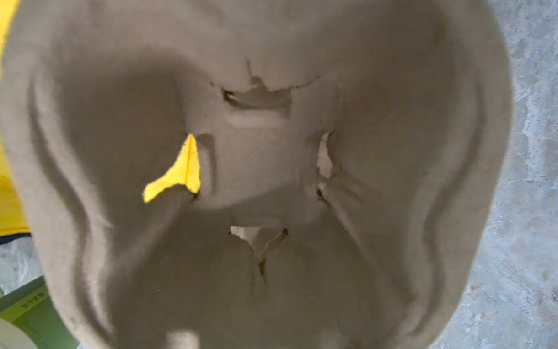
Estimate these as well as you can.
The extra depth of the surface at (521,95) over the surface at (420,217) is 172 mm.
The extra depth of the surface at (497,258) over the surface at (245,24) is 214 mm.
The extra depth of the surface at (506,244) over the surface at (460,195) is 199 mm.
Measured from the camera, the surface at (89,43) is 61 mm away.
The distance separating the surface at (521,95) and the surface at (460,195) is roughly 232 mm.
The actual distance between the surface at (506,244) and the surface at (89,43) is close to 324 mm.
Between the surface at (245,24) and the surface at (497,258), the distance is 304 mm.
